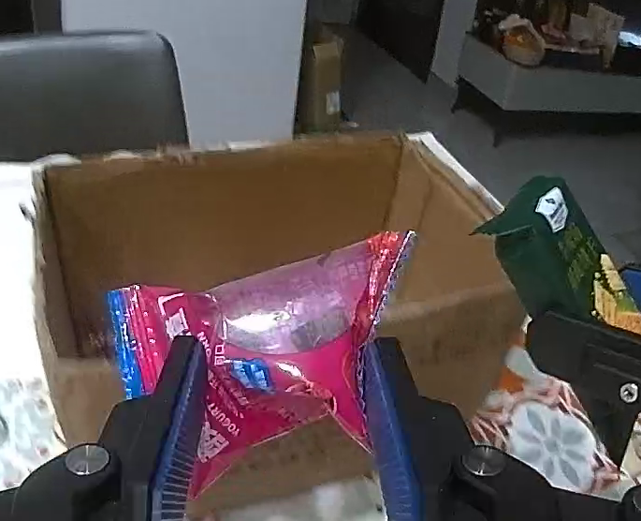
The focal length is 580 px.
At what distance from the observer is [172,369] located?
0.360ft

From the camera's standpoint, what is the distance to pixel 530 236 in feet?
0.505

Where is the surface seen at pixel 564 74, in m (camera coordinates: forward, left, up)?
(2.214, -1.057, 0.769)

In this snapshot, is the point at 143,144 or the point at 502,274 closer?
the point at 502,274

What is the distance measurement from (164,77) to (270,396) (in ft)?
1.860

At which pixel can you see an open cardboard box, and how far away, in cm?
(235, 199), 34.4 cm

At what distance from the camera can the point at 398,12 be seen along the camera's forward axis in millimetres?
3009

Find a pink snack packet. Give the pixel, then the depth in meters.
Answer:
(282, 349), 0.131 meters

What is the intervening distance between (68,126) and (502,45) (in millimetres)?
2023

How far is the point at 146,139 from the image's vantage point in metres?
0.625

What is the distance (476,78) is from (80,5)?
5.789 feet

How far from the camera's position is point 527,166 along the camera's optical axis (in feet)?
7.475

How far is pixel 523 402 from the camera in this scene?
1.313 ft

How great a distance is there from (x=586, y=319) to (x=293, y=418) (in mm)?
81

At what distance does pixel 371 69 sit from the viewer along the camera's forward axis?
9.469 feet

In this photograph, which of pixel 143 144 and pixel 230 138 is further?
pixel 230 138

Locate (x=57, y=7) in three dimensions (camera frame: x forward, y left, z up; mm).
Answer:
(1111, 592, 562)

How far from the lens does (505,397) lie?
40.2cm

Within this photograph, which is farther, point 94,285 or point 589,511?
point 94,285
